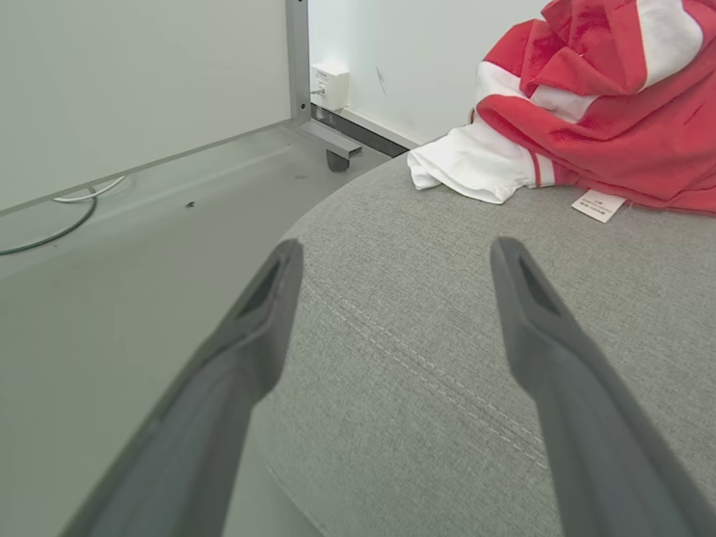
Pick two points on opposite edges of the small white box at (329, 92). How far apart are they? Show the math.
Real size: about 10.4 cm
Opposite edges: (329, 62), (329, 109)
Apparent size = 109 - 62 = 47 px
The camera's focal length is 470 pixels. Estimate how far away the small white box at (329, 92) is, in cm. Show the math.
Depth = focal length * real size / apparent size = 470 * 10.4 / 47 = 104.0 cm
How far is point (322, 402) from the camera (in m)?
0.276
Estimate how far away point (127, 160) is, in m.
0.779
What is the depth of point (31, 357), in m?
0.579
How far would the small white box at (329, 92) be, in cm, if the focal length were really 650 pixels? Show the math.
Depth = focal length * real size / apparent size = 650 * 10.4 / 47 = 143.8 cm
